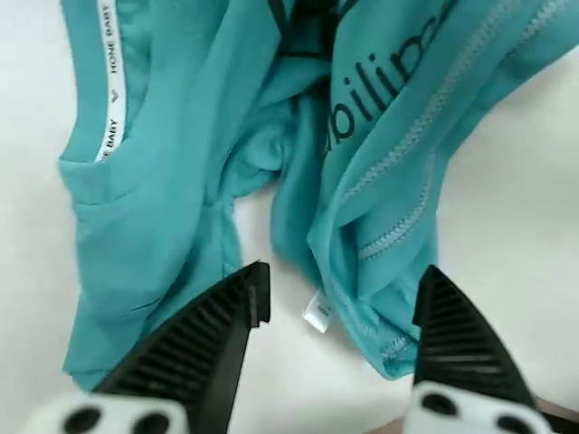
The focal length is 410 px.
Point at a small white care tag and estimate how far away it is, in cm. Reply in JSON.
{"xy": [317, 313], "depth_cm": 20.5}
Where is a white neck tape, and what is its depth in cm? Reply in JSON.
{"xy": [113, 81], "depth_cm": 19.6}
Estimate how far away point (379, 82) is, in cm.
13.9
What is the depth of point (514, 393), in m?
0.077
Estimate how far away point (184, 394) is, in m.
0.082
